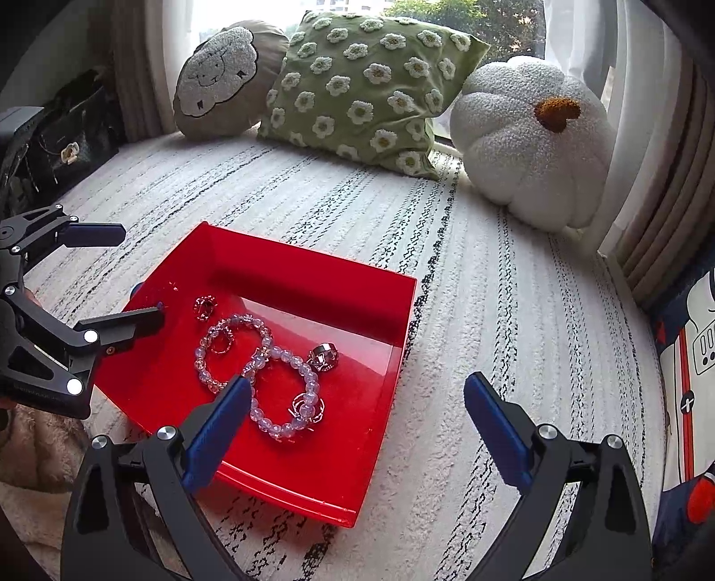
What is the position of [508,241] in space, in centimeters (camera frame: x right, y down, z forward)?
(22.8, -8.3, 36.1)

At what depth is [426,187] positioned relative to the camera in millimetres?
431

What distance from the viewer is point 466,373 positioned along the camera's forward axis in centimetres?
22.2

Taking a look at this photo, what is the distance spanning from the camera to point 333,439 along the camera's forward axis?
17.7 cm

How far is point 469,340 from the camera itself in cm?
24.4

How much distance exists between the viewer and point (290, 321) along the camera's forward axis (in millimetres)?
237

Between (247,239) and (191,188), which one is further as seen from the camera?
(191,188)

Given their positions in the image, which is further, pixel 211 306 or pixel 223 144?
pixel 223 144

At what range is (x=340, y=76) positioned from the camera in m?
0.380

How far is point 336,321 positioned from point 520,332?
0.639 ft

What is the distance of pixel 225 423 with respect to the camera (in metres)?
0.082

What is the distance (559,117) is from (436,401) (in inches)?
15.89

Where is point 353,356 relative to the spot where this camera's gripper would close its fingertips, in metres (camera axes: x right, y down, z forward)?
(-0.003, 0.012, 0.092)

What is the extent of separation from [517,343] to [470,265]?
11.1cm

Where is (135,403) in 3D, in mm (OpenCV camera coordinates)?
(-188, 90, 165)

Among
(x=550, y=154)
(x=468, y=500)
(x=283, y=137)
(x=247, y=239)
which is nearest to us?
(x=468, y=500)

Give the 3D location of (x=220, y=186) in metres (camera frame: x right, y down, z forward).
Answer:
(-0.220, -0.180, 0.384)

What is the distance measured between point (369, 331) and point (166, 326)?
18.7 cm

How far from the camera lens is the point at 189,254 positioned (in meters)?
0.217

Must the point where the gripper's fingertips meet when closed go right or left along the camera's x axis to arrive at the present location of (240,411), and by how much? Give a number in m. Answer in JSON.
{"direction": "left", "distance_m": 0.046}

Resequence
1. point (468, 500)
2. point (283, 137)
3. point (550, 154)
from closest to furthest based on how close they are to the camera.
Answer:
point (468, 500), point (550, 154), point (283, 137)

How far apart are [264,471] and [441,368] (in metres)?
0.164

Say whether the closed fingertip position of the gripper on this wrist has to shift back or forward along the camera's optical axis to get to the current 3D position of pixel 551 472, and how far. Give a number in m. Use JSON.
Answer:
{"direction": "back", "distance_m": 0.081}

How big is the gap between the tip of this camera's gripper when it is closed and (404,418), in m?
0.093

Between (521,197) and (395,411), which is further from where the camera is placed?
(521,197)

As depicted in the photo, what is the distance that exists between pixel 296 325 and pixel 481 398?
0.571ft

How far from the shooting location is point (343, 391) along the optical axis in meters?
0.201
